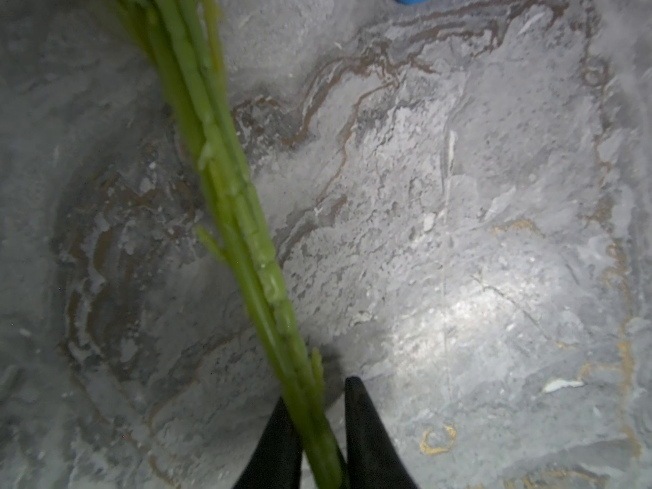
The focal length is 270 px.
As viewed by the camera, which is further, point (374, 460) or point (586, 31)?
point (586, 31)

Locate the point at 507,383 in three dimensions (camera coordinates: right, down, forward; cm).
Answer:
(6.8, 4.9, 10.5)

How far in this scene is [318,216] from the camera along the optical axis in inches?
3.71

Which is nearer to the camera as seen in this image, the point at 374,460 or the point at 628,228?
the point at 374,460

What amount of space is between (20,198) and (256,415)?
0.108 m

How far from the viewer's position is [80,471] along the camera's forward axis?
109 millimetres

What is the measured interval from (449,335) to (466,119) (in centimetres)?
7.1

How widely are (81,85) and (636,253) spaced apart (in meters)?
0.198

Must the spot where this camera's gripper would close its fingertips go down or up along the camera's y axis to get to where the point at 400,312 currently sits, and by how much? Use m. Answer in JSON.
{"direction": "up", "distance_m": 0.023}

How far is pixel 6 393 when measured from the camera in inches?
4.08

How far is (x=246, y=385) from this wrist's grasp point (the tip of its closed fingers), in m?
0.031

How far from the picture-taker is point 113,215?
94 millimetres

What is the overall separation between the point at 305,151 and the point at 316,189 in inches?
0.49

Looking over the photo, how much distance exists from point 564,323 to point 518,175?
5.5 centimetres

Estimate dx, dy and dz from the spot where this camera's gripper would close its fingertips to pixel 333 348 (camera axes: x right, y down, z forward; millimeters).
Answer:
(2, -11, 4)

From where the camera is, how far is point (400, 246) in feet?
0.316

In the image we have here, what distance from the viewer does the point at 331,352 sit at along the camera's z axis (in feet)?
0.335

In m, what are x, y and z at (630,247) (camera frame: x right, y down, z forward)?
(0.109, 0.001, 0.097)

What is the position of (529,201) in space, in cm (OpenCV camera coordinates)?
(7.1, -1.4, 9.4)

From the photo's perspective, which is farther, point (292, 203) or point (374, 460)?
point (292, 203)

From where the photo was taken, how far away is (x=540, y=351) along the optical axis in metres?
0.103

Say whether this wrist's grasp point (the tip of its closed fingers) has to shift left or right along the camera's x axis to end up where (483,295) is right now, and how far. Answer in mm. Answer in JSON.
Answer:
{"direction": "right", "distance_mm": 56}

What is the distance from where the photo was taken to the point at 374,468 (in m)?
0.064

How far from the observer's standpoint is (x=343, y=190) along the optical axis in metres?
0.093

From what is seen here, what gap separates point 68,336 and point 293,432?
0.089 m
